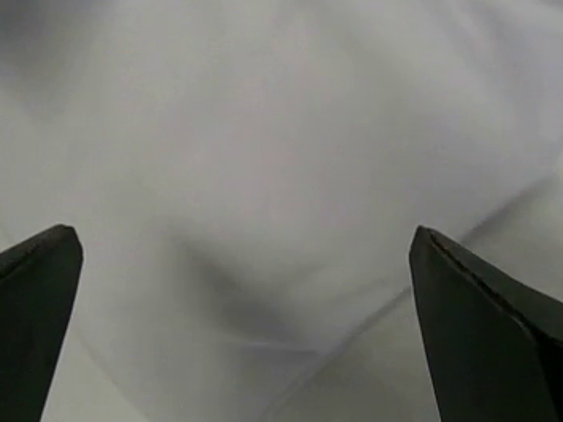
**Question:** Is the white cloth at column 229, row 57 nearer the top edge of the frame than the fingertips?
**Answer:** yes

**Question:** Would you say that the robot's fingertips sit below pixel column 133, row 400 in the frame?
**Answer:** no

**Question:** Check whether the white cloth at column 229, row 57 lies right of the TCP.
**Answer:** no

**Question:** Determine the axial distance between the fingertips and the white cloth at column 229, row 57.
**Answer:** 0.104 m

